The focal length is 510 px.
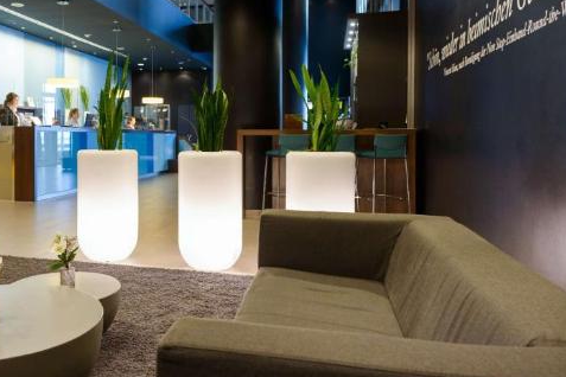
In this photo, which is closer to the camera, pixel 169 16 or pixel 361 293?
pixel 361 293

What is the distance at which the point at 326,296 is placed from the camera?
2.20 m

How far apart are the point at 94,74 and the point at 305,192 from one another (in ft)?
39.0

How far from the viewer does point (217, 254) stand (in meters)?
3.69

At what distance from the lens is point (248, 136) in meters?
6.50

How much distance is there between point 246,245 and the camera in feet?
16.0

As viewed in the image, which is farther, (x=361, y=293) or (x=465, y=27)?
(x=465, y=27)

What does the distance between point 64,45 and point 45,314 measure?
39.2ft

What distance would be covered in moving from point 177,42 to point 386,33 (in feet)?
25.6

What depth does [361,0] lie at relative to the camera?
41.7ft

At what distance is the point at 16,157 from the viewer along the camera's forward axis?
738cm

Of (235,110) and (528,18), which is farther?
(235,110)

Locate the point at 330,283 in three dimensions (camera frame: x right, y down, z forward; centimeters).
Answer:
(18, 41, 238)

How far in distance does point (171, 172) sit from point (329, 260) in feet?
42.9

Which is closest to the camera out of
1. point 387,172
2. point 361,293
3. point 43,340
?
point 43,340

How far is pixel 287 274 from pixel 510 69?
185 cm

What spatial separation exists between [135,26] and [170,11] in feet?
7.43

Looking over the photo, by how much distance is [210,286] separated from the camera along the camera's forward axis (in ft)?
11.2

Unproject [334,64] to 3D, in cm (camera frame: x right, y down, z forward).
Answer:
(129, -339, 1424)

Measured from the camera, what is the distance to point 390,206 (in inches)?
250

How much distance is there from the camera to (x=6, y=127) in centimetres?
735

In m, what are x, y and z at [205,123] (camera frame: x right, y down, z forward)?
(-0.58, -0.48, 3.73)

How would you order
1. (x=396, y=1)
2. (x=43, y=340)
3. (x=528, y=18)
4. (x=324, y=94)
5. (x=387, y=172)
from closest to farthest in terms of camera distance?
(x=43, y=340) → (x=528, y=18) → (x=324, y=94) → (x=387, y=172) → (x=396, y=1)
